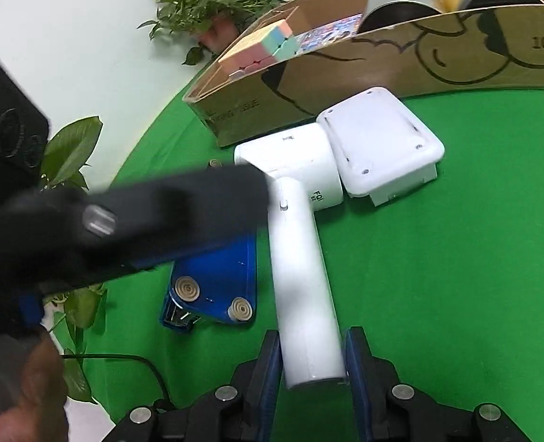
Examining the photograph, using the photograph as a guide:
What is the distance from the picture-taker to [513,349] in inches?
3.46

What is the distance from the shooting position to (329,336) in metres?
0.102

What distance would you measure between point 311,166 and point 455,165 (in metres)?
0.098

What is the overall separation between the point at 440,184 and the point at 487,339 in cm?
10.0

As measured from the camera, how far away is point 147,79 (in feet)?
2.782

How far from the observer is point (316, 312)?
107 millimetres

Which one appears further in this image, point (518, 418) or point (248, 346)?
point (248, 346)

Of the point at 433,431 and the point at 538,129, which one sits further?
the point at 538,129

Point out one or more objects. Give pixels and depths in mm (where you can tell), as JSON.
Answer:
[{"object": "blue stapler", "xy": [215, 283], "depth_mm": 180}, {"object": "cardboard box", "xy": [479, 60], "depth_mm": 165}, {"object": "white flat box", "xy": [380, 148], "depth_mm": 165}, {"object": "potted plant", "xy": [215, 13]}, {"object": "white hair dryer", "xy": [302, 235], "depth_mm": 130}]

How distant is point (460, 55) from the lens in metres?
0.170

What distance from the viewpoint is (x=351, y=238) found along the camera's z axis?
0.584 ft

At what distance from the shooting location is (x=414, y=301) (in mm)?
133

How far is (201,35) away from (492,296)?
1.121 metres

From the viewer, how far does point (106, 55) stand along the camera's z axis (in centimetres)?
71.7

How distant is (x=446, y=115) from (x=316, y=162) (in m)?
0.126

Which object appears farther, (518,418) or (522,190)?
(522,190)

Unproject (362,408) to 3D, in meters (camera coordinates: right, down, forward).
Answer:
(0.024, 0.051, 0.065)

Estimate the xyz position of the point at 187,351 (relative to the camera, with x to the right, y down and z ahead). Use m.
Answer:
(-0.071, 0.101, 0.210)
